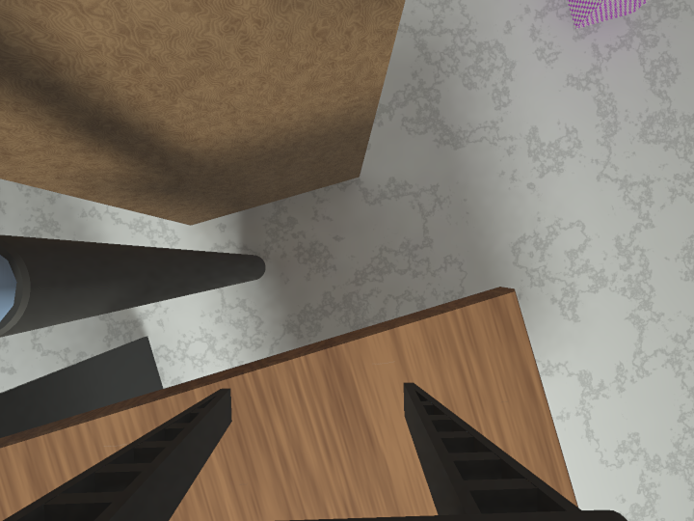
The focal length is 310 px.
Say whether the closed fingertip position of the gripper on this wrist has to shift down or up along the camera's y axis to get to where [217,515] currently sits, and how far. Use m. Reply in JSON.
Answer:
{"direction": "down", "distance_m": 0.169}

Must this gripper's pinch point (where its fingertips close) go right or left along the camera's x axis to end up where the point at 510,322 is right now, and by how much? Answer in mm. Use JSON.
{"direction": "right", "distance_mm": 163}

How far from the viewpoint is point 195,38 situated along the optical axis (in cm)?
32.4

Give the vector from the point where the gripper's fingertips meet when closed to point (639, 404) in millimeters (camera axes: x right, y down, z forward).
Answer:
(1088, 471, 1003)

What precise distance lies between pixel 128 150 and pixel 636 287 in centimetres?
157.9

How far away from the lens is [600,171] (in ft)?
3.71

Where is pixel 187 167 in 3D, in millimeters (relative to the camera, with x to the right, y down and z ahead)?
(-322, -188, 621)

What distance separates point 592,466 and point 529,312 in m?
0.61

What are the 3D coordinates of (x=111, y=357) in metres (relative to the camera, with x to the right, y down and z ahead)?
(-0.686, 0.282, 0.896)

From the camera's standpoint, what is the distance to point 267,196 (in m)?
1.00

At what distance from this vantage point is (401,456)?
28.1 centimetres

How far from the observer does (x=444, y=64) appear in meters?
1.11

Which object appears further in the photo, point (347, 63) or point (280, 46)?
point (347, 63)

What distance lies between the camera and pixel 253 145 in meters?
0.61

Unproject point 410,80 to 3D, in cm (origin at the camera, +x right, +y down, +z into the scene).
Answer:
(22.8, -64.8, 110.9)

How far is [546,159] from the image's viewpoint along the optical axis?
3.687ft

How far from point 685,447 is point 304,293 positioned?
1.52m

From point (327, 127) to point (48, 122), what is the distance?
42.4cm

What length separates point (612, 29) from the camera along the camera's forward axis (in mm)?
1133

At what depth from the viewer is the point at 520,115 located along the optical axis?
3.679 ft

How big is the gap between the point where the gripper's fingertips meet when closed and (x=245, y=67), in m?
0.41

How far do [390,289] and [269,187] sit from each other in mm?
539

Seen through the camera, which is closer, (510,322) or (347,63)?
(510,322)

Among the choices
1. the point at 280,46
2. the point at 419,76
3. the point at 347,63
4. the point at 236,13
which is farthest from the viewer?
the point at 419,76

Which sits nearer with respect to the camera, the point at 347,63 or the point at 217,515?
the point at 217,515

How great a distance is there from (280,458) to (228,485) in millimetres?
51

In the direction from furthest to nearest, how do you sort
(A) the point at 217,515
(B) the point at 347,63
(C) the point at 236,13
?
1. (B) the point at 347,63
2. (C) the point at 236,13
3. (A) the point at 217,515
